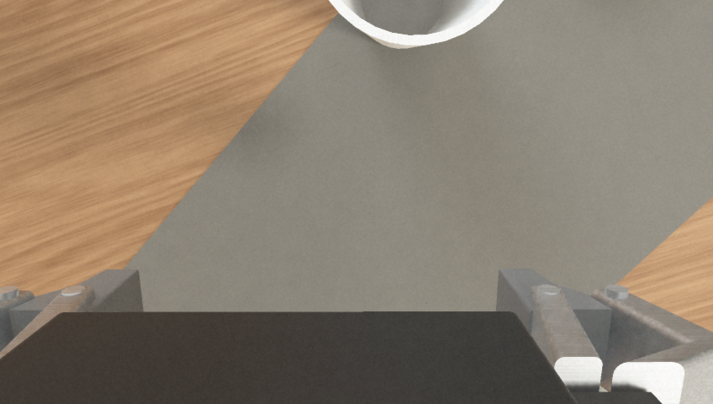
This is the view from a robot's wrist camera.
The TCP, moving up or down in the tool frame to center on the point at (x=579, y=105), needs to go 4.5 cm up.
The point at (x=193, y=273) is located 17.3 cm from the end effector's fingertips.
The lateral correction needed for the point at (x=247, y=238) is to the left.
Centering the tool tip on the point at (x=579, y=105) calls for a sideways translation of 12.6 cm to the right.
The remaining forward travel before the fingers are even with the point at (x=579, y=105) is 13.7 cm.
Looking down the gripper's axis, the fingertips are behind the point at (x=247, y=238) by 14.2 cm.
